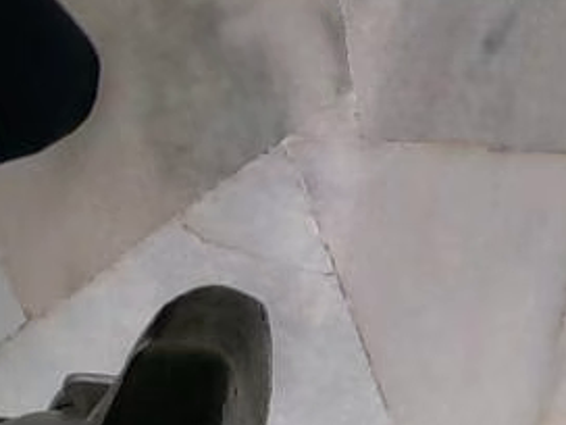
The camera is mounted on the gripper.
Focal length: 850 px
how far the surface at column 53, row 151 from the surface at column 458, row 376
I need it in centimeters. 34.3 cm
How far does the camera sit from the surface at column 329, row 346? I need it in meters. 0.617 m
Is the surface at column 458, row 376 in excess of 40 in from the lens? No
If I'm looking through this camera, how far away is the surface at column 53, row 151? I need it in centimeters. 62.8 cm
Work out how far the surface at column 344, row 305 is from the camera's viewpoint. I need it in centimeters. 62.0 cm
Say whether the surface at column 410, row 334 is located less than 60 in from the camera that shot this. Yes
